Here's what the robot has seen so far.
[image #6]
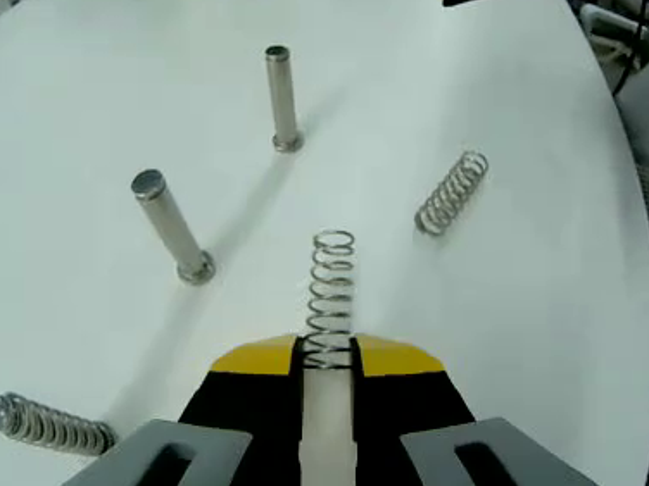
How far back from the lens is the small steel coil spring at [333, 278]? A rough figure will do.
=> Relative to the camera, the small steel coil spring at [333, 278] sits at a depth of 156 millimeters.
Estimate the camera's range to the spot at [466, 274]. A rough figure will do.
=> The spot at [466, 274] lies at roughly 155 millimeters from the camera.
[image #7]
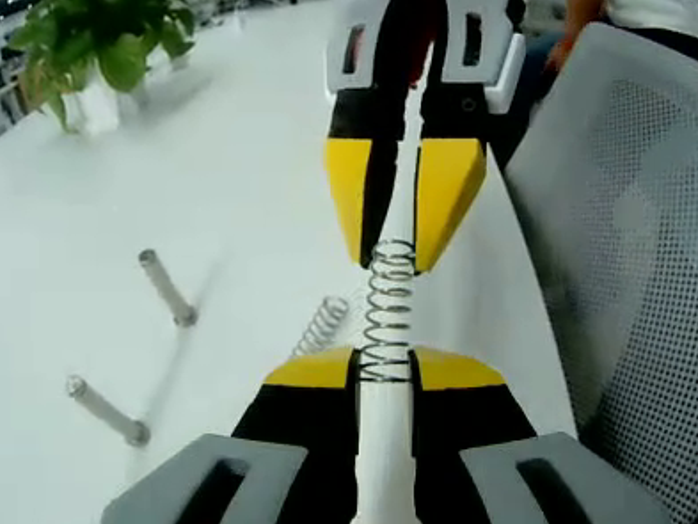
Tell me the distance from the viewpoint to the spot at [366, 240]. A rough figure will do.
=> Relative to the camera, the spot at [366, 240] sits at a depth of 142 millimeters.
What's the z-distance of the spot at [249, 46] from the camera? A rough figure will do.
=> The spot at [249, 46] is at a depth of 807 millimeters.
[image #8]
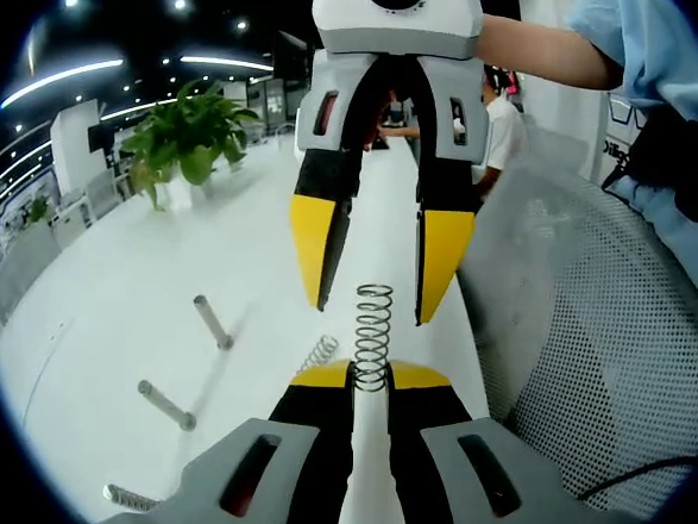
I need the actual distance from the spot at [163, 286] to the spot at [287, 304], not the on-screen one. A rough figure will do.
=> A straight line from the spot at [163, 286] to the spot at [287, 304] would be 201 millimeters long.
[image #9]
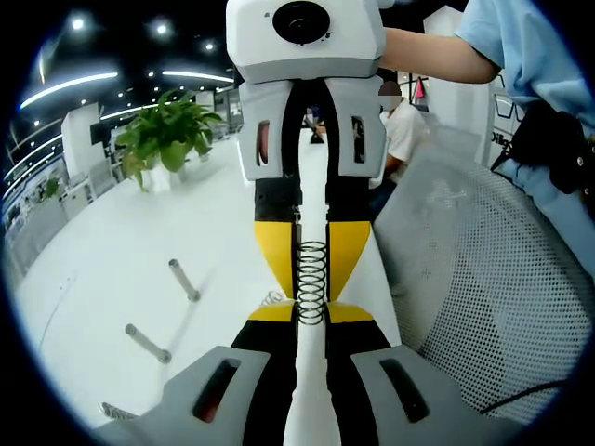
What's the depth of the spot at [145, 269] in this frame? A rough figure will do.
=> The z-distance from the camera to the spot at [145, 269] is 227 millimeters.
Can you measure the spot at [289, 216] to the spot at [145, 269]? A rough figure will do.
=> The 3D distance between the spot at [289, 216] and the spot at [145, 269] comes to 286 millimeters.
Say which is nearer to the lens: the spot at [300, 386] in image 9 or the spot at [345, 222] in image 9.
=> Looking at the spot at [300, 386] in image 9 and the spot at [345, 222] in image 9, the camera sits closer to the spot at [345, 222] in image 9.
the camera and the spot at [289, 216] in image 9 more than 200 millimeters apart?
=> no
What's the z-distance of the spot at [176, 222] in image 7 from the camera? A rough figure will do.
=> The spot at [176, 222] in image 7 sits 311 millimeters from the camera.
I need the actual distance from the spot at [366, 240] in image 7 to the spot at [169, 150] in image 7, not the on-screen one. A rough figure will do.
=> The actual distance between the spot at [366, 240] in image 7 and the spot at [169, 150] in image 7 is close to 385 millimeters.
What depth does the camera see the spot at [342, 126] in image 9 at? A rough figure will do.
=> Looking through the camera, the spot at [342, 126] in image 9 is about 93 millimeters away.
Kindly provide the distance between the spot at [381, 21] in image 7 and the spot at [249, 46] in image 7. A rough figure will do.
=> The distance of the spot at [381, 21] in image 7 from the spot at [249, 46] in image 7 is about 840 millimeters.
